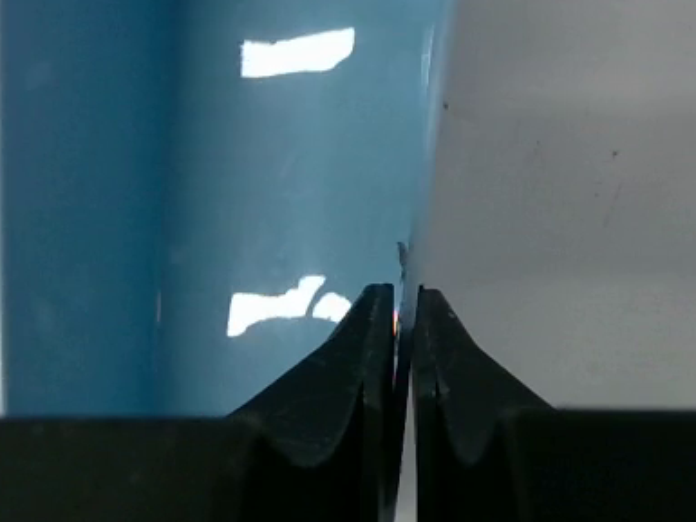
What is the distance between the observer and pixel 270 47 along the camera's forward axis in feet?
0.566

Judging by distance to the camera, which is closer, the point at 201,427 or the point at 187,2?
the point at 201,427

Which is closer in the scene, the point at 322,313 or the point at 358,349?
the point at 358,349

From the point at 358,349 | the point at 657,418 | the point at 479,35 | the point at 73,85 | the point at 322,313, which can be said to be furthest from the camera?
the point at 322,313

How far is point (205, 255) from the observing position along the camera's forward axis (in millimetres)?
191

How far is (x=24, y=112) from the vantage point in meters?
0.144

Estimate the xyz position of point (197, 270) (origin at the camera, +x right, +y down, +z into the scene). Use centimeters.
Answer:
(-3.9, 0.2, 19.3)

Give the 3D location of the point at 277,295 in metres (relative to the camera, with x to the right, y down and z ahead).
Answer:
(-0.018, 0.009, 0.194)

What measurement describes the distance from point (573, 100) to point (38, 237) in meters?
0.129

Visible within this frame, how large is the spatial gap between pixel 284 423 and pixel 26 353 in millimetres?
97

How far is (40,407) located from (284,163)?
78mm

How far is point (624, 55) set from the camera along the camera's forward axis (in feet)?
0.559

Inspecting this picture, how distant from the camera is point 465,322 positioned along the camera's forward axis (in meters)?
0.197

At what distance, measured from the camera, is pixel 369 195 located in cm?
18.2

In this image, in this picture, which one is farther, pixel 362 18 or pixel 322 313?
pixel 322 313

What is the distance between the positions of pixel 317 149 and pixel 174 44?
43mm

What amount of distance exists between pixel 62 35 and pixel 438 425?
4.47 inches

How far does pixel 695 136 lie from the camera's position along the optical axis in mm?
175

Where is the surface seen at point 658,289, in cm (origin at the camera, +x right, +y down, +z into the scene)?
(8.4, 0.8, 18.8)

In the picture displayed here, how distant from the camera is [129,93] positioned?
0.547 ft

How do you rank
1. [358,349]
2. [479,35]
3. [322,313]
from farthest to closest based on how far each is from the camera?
1. [322,313]
2. [479,35]
3. [358,349]

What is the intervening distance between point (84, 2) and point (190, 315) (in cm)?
8.5

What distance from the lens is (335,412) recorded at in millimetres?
84
